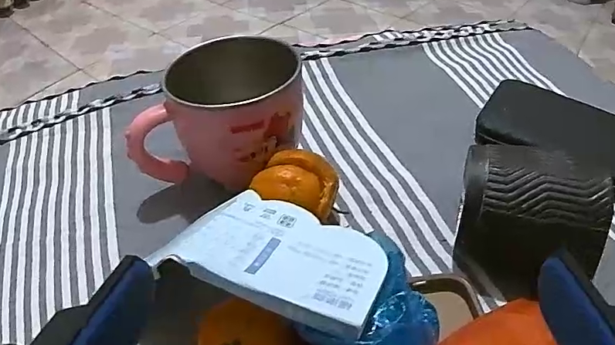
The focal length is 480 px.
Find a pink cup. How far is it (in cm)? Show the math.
Pixel: (259, 69)
Edges: (162, 103), (301, 119)
Size in pixels = sqrt((301 - 162)^2 + (119 - 103)^2) = 140 px
True size ≈ 7.6 cm
Distance from the camera = focal length * true size / size in pixels = 480 * 7.6 / 140 = 26.1 cm
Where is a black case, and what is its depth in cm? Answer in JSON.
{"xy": [521, 112], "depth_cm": 32.7}
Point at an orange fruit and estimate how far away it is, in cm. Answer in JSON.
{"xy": [247, 342], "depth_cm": 16.8}
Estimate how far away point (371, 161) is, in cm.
30.7
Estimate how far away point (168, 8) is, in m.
1.718
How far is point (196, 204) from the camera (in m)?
0.270
